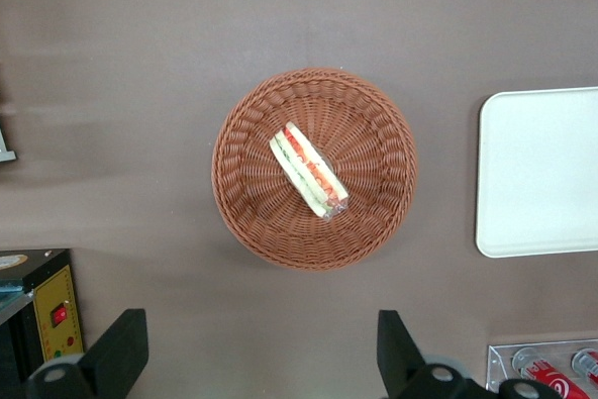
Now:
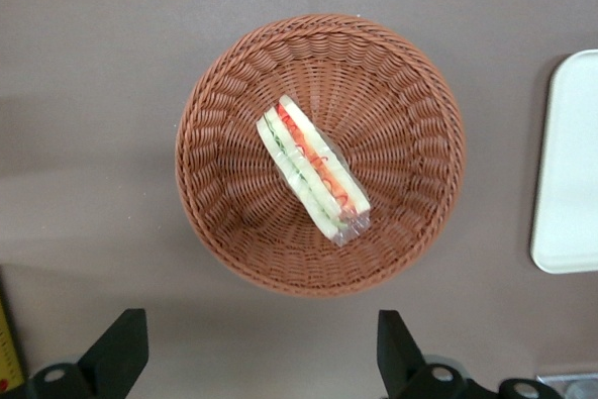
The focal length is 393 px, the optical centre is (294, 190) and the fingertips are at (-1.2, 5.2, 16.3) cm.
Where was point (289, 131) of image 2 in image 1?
[292, 146]
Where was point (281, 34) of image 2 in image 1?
[287, 81]
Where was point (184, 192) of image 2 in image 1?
[217, 189]
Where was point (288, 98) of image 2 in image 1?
[292, 124]
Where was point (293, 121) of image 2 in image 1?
[295, 139]
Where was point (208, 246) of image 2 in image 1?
[233, 231]
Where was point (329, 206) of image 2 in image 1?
[320, 195]
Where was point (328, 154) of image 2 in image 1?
[320, 161]
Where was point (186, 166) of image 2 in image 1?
[219, 170]
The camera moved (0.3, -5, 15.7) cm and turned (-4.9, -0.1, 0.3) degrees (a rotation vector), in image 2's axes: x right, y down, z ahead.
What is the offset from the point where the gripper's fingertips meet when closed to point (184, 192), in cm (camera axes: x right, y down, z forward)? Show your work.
Match in image 1: (217, 189)
Lens distortion: small
With the camera's turn undone = (217, 189) rotated by (4.9, 0.1, -0.3) degrees = (217, 156)
Shift in y = 156 - 192 = -36 px
Pixels from centre = 156 - 190 = -34 px
Depth = (focal length · move down - pixels from centre · move ahead) / shift = (393 · (-5) - (-34) · 15.7) / (-36) = (-1965 - (-533.8)) / (-36) = -1431.2 / (-36) = 39.8 cm
Right of the camera = (x - centre x) · depth / focal length = (184 - 294) · 39.8 / 393 = -11.1 cm
Down from the camera = (y - centre y) · depth / focal length = (192 - 190) · 39.8 / 393 = 0.2 cm
Offset = (right, down, depth) - fingertips = (-11.1, 0.2, 39.8) - (-1.2, 5.2, 16.3) = (-9.9, -5.0, 23.5) cm
Would closing now pinch that exact spot? no
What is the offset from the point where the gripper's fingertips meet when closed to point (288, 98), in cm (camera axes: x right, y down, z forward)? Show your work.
Match in image 1: (292, 124)
Lens distortion: small
With the camera's turn undone = (292, 124) rotated by (4.9, 0.1, -0.3) degrees = (292, 89)
Shift in y = 89 - 98 = -9 px, too small to triangulate
Estimated depth ≈ 38.7 cm
Right of the camera = (x - centre x) · depth / focal length = (288 - 294) · 38.7 / 393 = -0.6 cm
Down from the camera = (y - centre y) · depth / focal length = (98 - 190) · 38.7 / 393 = -9.1 cm
Offset = (right, down, depth) - fingertips = (-0.6, -9.1, 38.7) - (-1.2, 5.2, 16.3) = (0.6, -14.3, 22.4) cm
Would closing now pinch that exact spot? no
